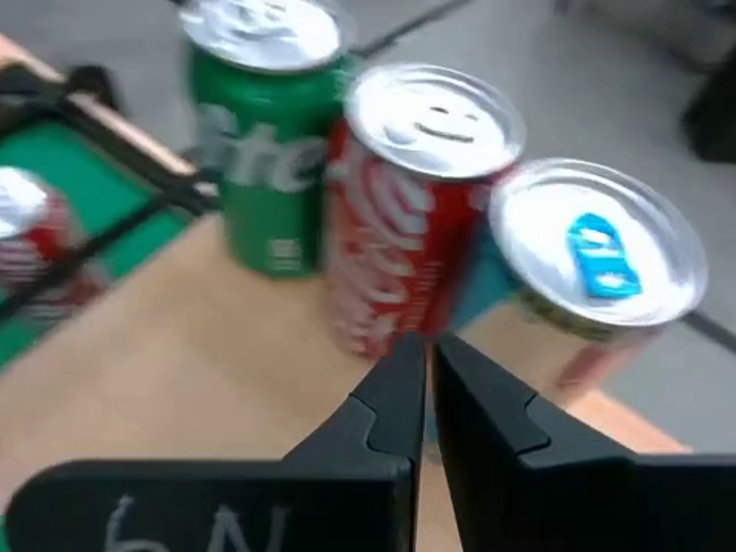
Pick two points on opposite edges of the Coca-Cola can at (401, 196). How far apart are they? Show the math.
Physical span ≈ 12.3 cm
Endpoints: (338, 340), (457, 72)
Apparent span = √((457 − 338)² + (340 − 72)²) = 293 px
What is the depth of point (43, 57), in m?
1.801
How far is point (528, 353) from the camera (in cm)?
12.7
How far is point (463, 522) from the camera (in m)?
0.082
